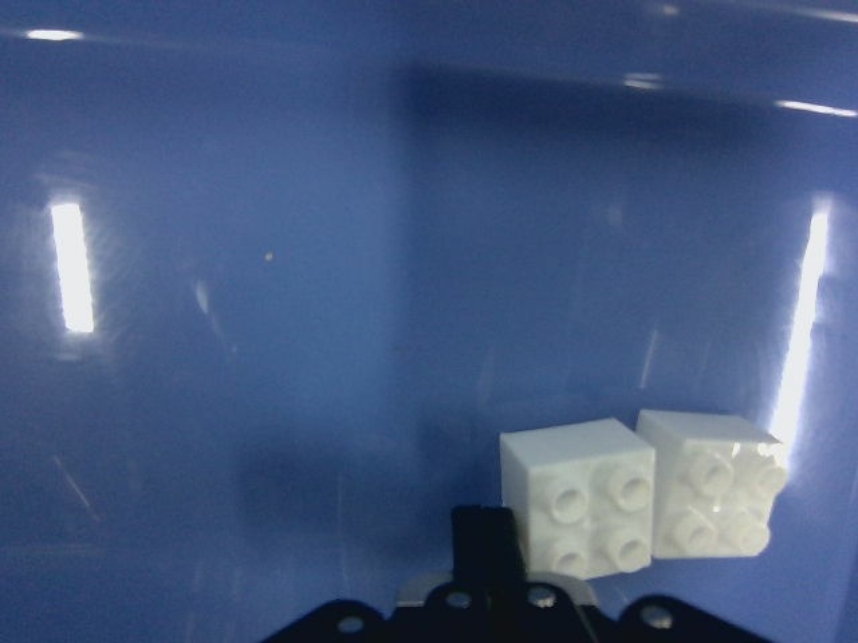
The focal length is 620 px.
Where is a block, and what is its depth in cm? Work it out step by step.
Pixel: (577, 481)
Opposite edges: (504, 502), (652, 496)
Span in pixels = √((652 − 504)² + (502 − 496)²) = 148 px
Actual span ≈ 3.6 cm
Depth = focal length × actual span / span in pixels = 620 × 3.6 / 148 = 15.1 cm
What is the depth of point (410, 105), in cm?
13.5
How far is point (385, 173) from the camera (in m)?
0.14
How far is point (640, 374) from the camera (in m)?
0.17
